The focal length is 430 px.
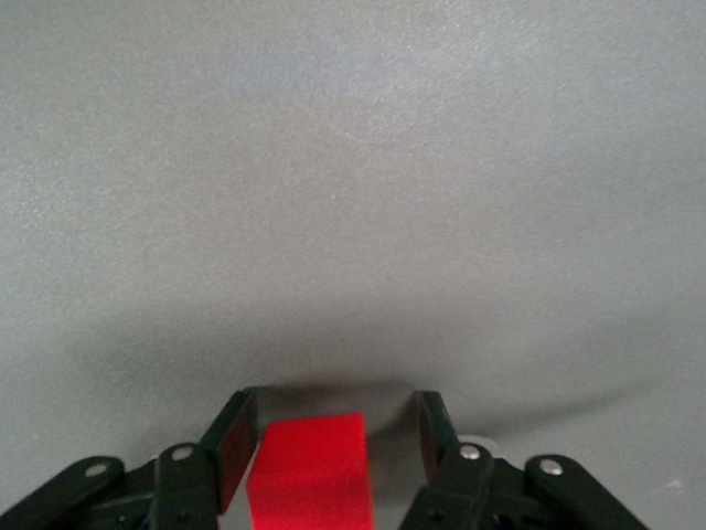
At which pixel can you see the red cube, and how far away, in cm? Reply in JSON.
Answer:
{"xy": [310, 474], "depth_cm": 11.9}

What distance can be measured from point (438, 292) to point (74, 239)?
0.126 meters

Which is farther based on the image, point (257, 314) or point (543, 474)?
point (257, 314)

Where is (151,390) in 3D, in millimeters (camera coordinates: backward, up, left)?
(-151, -44, 73)

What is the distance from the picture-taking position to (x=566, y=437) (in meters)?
0.158

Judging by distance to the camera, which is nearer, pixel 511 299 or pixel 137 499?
pixel 137 499

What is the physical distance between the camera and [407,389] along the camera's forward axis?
0.505ft

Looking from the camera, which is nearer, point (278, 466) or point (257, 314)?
point (278, 466)

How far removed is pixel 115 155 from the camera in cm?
14.1

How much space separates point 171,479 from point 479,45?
0.512 feet

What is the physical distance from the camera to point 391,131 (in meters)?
0.143

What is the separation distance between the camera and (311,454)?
0.129 meters

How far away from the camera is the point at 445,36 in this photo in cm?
14.0

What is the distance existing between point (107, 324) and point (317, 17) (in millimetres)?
126

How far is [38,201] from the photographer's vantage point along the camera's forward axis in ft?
0.467

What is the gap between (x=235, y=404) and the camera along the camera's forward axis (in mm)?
145

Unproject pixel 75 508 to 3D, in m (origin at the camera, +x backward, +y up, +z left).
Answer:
(-0.093, -0.053, 0.061)

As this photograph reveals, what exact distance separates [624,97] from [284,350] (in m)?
0.146
